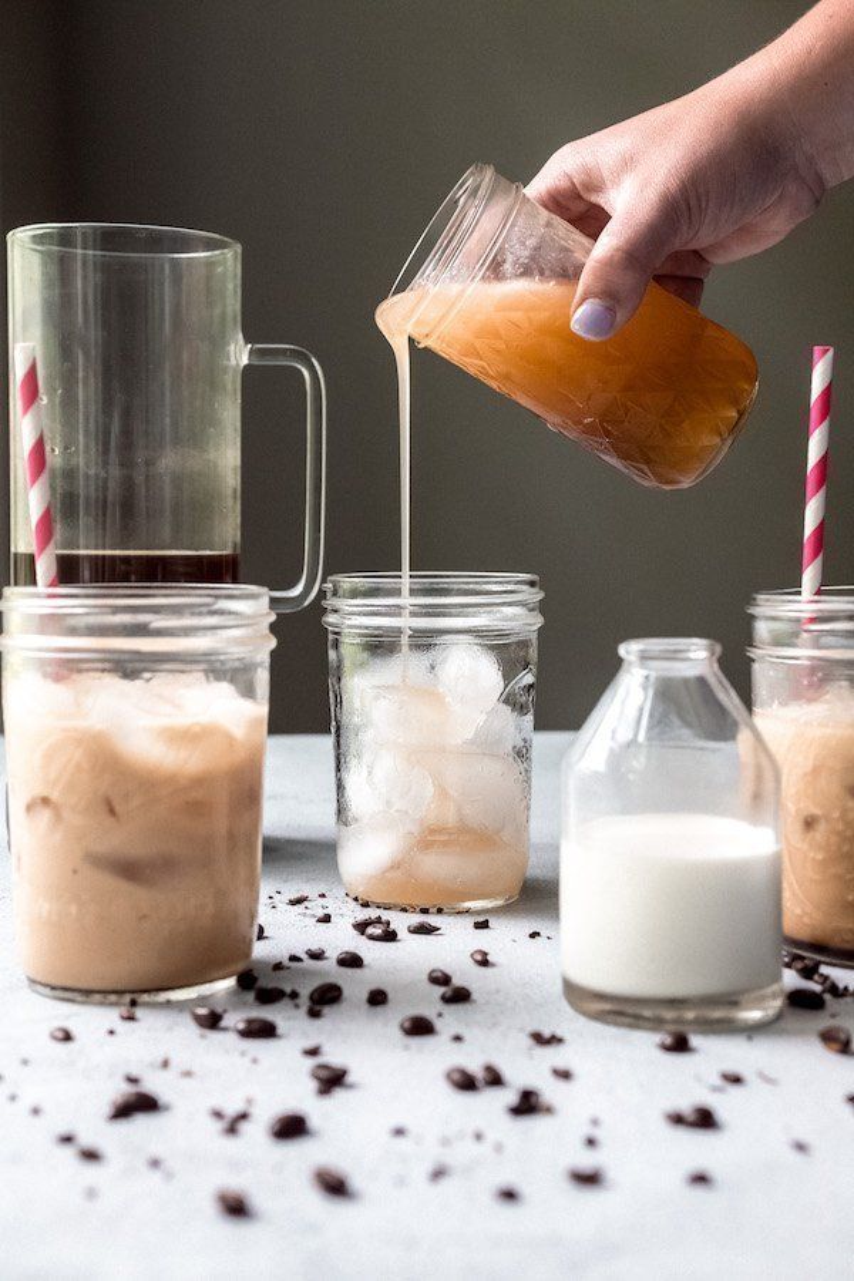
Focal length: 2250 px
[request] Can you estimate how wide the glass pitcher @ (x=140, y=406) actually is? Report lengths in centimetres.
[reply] 13.8
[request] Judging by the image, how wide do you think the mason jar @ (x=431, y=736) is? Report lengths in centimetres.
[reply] 7.3
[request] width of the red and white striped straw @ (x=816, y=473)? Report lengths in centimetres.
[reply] 0.6
